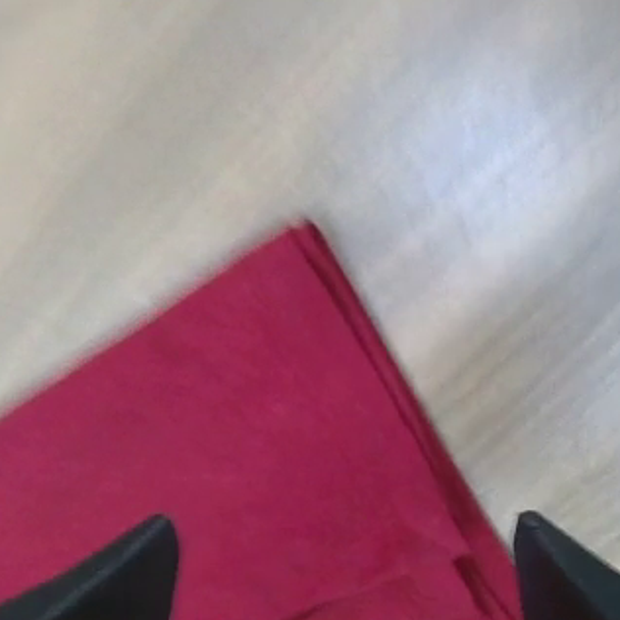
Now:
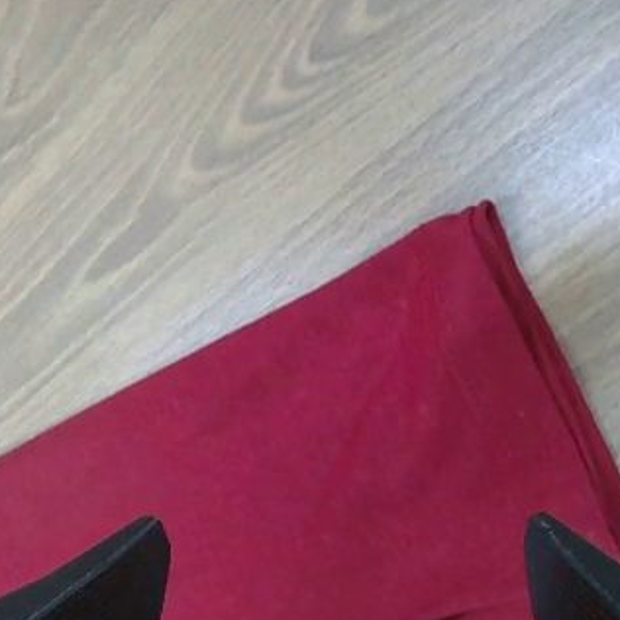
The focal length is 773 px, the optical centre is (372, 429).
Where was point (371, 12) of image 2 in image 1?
out of view
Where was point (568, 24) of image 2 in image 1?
out of view
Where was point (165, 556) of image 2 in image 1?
on the gripper
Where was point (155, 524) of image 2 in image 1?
on the gripper
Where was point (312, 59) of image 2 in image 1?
out of view
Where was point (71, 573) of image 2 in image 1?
on the gripper
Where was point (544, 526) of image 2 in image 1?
on the gripper
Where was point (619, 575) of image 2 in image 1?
on the gripper
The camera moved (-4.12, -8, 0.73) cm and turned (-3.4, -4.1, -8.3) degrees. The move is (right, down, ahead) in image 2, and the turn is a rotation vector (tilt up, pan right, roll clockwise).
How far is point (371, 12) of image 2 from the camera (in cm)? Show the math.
Same point in image 1: out of view, so can't triangulate
Depth ≈ 22.8 cm
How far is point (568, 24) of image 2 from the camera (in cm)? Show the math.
Same point in image 1: out of view, so can't triangulate
Depth ≈ 21.5 cm
